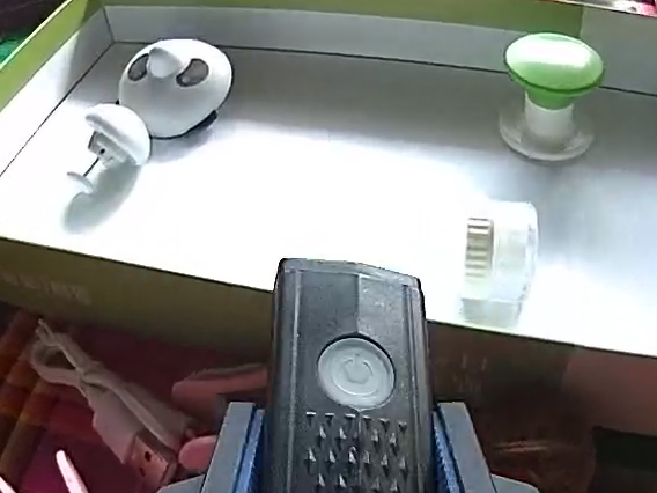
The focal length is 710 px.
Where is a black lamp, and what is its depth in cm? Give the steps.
Pixel: (353, 454)
Endpoints: (264, 441), (434, 447)
Size in the image = sqrt((434 - 264)^2 + (447 - 441)^2) = 170 px
Real size ≈ 2.6 cm
Distance = focal length * real size / size in the image = 710 * 2.6 / 170 = 10.9 cm
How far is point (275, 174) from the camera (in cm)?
23.4
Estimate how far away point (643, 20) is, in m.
0.23
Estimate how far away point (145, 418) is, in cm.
16.1
